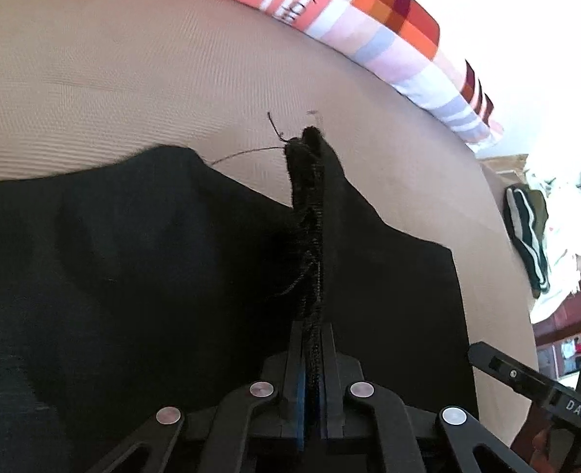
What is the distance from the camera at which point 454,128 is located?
1.832 feet

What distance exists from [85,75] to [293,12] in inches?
11.09

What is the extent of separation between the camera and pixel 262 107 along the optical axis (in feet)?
0.770

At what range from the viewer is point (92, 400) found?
91mm

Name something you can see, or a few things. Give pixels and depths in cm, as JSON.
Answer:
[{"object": "beige ribbed bed cover", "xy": [113, 68], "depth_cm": 16.6}]

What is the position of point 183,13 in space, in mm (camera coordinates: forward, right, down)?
(233, -114, -231)

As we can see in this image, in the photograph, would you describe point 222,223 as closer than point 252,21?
Yes

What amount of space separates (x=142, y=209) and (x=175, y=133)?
71 millimetres

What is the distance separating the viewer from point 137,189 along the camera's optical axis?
12.9 cm

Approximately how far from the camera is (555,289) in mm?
746

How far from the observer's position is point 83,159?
13.6 centimetres

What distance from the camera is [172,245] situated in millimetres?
141

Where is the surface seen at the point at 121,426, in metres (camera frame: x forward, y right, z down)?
(0.092, -0.073, 0.078)

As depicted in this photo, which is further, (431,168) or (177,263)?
(431,168)

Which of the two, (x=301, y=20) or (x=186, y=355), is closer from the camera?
(x=186, y=355)

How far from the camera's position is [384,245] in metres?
0.233

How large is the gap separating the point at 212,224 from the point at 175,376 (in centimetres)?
7.9

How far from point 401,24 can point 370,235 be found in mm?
334
